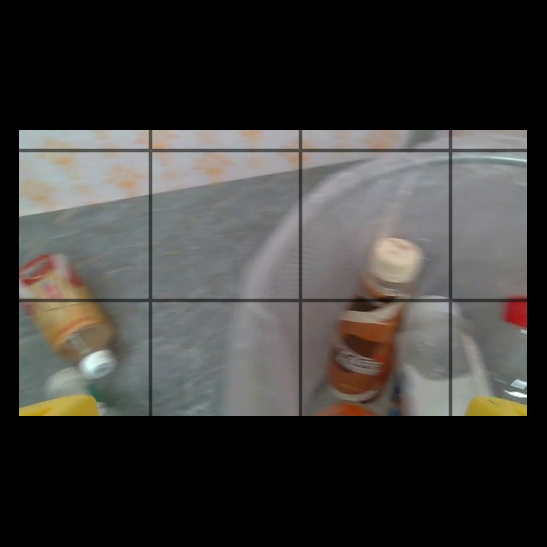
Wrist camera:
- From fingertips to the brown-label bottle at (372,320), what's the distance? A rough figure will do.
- 8 inches
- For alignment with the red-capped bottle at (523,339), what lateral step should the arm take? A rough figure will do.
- 7 inches right
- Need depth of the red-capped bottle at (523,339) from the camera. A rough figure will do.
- 11 inches
